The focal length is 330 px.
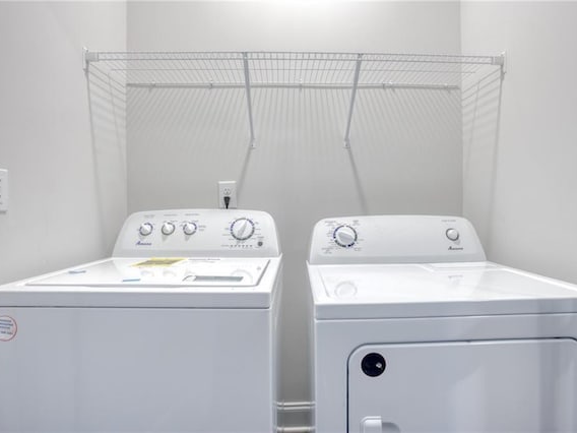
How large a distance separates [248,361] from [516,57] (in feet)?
4.84

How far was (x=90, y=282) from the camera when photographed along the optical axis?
33.6 inches

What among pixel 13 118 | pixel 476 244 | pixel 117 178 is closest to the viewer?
pixel 13 118

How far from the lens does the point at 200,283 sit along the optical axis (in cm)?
83

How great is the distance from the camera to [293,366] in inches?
65.1

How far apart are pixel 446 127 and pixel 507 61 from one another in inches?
16.1

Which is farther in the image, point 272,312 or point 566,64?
point 566,64

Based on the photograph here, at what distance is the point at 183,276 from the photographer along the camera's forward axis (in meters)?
0.90

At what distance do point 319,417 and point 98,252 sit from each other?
46.3 inches

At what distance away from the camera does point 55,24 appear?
1174 mm

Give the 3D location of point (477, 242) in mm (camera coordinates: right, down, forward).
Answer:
(791, 108, 1328)

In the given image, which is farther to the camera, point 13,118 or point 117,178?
point 117,178

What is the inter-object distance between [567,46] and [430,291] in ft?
3.01

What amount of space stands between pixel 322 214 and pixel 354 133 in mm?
451

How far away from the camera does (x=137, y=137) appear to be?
1684mm

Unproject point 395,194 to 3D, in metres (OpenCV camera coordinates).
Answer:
(0.56, -0.11, 1.67)

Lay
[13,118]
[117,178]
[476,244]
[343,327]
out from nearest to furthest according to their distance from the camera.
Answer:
[343,327], [13,118], [476,244], [117,178]

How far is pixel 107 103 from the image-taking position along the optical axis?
1516 millimetres

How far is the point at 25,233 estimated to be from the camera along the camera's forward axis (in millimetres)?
1021

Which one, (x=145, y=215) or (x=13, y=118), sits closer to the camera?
(x=13, y=118)

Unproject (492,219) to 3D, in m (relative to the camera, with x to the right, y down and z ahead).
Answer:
(0.91, 0.01, 1.42)

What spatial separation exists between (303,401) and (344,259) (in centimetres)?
84

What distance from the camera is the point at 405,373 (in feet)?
2.33
